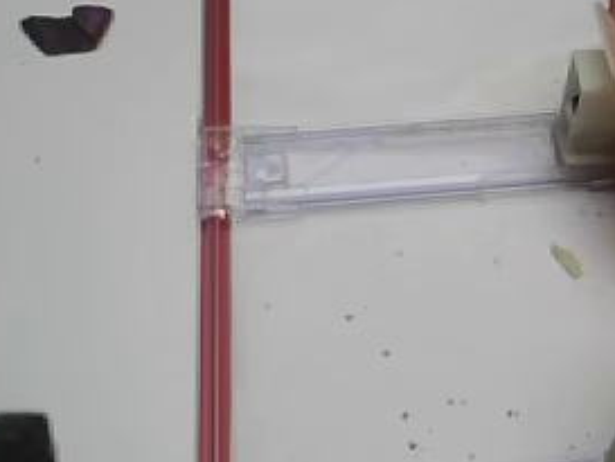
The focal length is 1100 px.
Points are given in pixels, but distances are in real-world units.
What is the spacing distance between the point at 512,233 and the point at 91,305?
5.73 inches

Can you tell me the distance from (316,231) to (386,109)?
6.1 centimetres

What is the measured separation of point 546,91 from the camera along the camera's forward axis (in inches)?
16.51

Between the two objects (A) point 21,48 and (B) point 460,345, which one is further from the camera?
(A) point 21,48

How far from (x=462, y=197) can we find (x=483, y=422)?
0.087m

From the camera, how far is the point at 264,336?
366 mm

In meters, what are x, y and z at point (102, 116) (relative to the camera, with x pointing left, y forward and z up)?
(0.076, 0.420, 0.043)

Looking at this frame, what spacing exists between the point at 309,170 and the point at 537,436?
0.418 feet

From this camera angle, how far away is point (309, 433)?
13.63 inches

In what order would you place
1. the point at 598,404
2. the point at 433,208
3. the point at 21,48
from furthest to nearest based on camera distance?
the point at 21,48 → the point at 433,208 → the point at 598,404

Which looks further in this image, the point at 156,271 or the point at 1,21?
the point at 1,21

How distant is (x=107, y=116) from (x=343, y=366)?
0.137 metres

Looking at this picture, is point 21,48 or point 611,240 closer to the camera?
point 611,240

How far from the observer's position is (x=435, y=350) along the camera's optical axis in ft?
1.179

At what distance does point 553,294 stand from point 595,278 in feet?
0.053

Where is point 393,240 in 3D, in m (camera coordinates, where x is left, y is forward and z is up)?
(-0.030, 0.384, -0.003)

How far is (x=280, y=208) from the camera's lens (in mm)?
393

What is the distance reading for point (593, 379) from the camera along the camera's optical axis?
0.350 meters

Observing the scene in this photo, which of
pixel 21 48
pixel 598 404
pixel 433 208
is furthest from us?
pixel 21 48

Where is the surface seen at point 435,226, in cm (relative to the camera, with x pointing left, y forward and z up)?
(-4.5, 38.7, 0.2)

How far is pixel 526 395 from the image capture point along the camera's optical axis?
1.144 ft

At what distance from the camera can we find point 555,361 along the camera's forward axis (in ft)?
1.162

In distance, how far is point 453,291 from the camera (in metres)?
0.371
